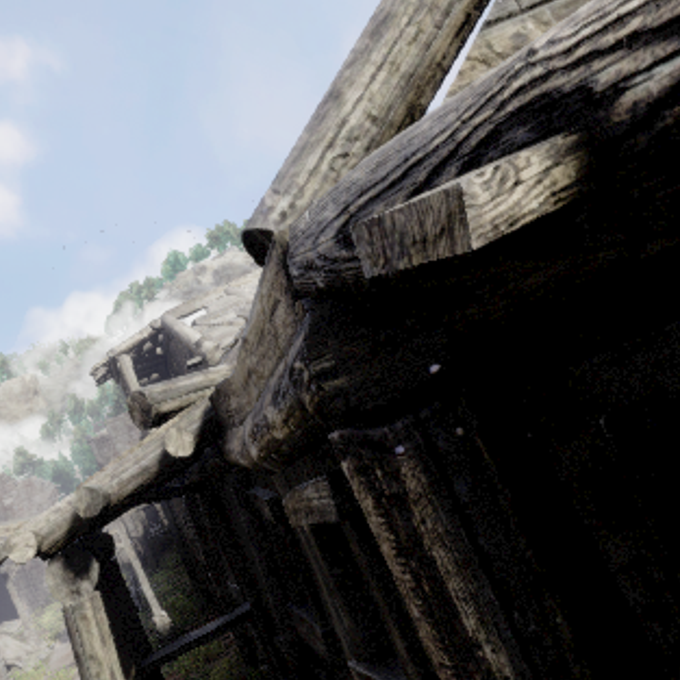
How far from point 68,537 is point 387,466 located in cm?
518

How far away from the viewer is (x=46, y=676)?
2506cm

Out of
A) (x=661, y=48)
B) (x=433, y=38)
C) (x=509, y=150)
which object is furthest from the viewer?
(x=433, y=38)

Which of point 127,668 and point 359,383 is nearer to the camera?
point 359,383

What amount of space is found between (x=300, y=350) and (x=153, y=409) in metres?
4.61

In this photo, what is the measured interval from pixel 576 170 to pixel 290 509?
127 inches

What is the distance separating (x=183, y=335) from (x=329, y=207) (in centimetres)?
2067

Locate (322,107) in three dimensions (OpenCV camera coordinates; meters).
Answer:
(-0.12, -1.01, 3.42)

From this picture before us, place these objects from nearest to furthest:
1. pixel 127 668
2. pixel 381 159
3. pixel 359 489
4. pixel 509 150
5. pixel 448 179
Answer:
pixel 509 150, pixel 448 179, pixel 381 159, pixel 359 489, pixel 127 668

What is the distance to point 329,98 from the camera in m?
3.43

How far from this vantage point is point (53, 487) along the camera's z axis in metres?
50.5

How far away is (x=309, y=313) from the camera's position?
9.06 feet

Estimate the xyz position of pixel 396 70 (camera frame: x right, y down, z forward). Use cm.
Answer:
(20, -113, 340)

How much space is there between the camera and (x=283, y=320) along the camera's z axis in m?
3.27

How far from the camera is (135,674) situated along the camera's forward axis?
8311 millimetres

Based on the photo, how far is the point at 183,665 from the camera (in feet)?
60.0

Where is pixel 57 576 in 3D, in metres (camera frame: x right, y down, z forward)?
(-2.90, 2.43, 6.48)

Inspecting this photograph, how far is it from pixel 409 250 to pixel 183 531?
26.3 meters

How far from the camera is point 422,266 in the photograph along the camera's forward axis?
6.48ft

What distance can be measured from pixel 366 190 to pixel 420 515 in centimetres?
110

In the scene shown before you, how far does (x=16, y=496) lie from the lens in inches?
1944

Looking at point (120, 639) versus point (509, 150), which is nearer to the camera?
point (509, 150)

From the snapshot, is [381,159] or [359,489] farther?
[359,489]
